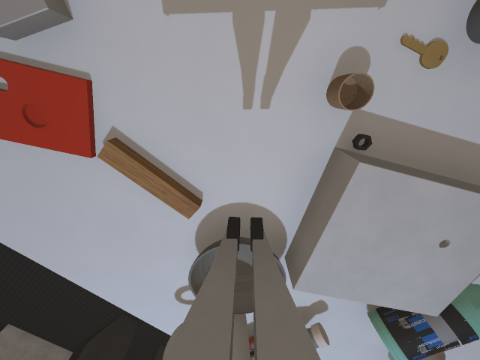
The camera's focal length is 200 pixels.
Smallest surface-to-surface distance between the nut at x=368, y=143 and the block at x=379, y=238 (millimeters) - 5 mm
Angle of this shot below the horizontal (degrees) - 66 degrees
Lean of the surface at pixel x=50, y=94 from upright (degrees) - 90 degrees
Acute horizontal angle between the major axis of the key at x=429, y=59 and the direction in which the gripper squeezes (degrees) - 22 degrees
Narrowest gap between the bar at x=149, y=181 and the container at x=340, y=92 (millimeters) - 182 mm
